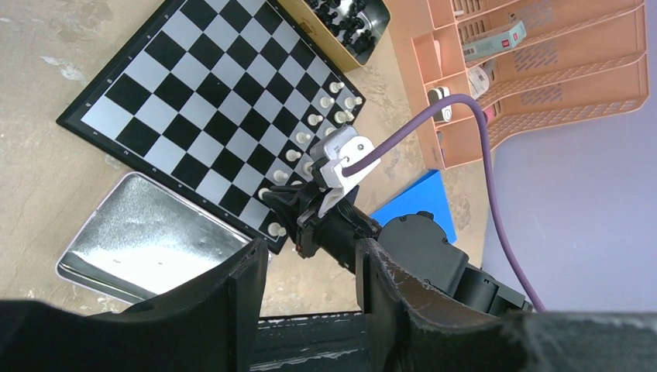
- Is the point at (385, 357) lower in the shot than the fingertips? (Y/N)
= Y
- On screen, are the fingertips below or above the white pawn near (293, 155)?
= below
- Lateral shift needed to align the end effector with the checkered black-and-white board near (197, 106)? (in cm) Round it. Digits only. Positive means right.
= -15
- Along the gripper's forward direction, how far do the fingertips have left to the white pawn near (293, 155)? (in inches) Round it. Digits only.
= 10
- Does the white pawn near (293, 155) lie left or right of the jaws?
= left
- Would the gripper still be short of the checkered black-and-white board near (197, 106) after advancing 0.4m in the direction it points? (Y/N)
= N
